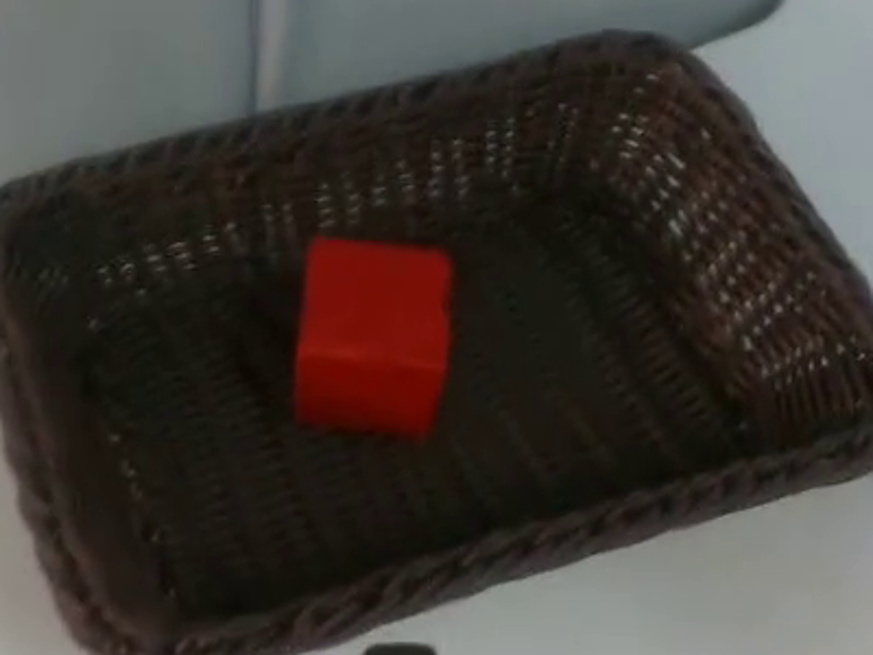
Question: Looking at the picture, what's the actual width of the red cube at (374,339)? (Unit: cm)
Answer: 5.1cm

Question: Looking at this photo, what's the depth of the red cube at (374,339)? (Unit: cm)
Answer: 44.5cm

